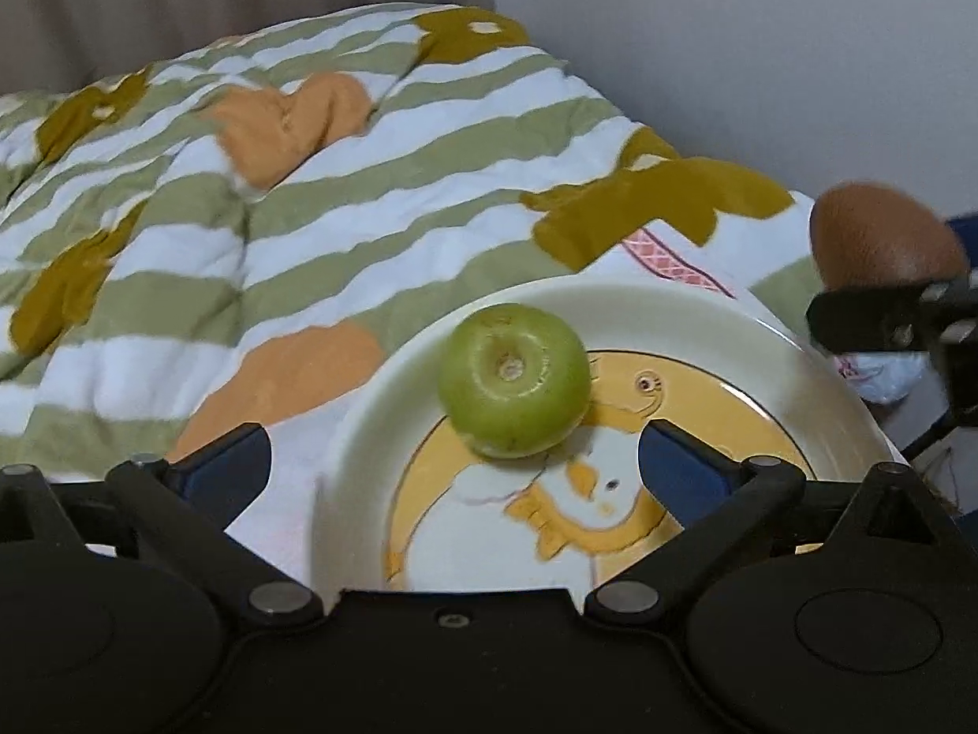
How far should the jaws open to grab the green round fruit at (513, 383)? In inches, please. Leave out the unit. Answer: 2.0
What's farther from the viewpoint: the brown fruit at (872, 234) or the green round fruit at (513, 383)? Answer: green round fruit
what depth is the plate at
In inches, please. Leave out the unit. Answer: 7.8
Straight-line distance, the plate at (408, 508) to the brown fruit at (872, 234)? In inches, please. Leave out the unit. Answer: 6.8
